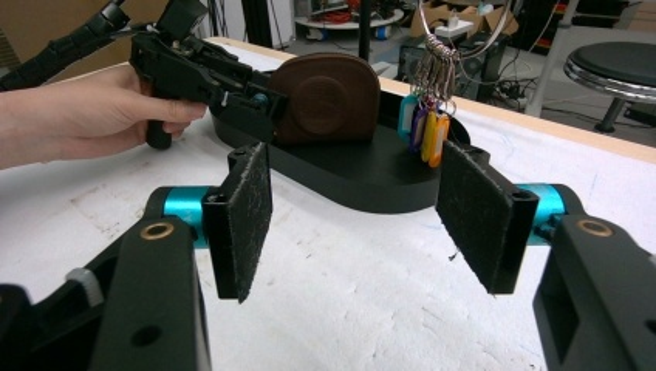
**Question:** From where this photo was taken, how far away is the surface at (279, 74)?
**Answer:** 310 millimetres.

**Question:** From where this photo was taken, how far away is the surface at (641, 159)?
**Answer:** 330 millimetres.

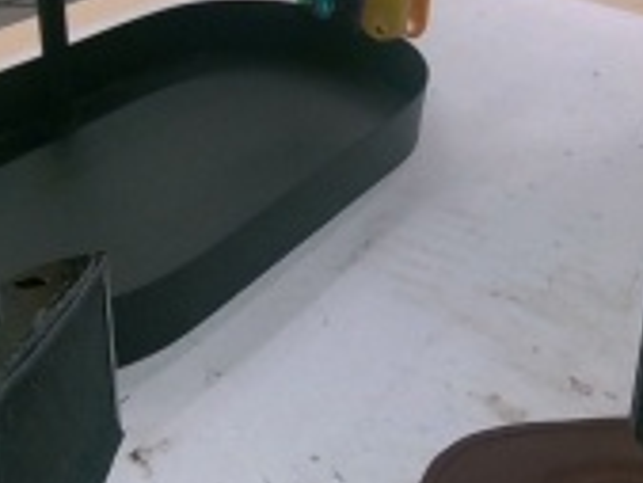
**Question:** From where this photo was taken, how far away is the surface at (127, 439)?
**Answer:** 240 millimetres.

**Question:** From where this photo was taken, how far away is the surface at (595, 252)?
**Answer:** 339 millimetres.

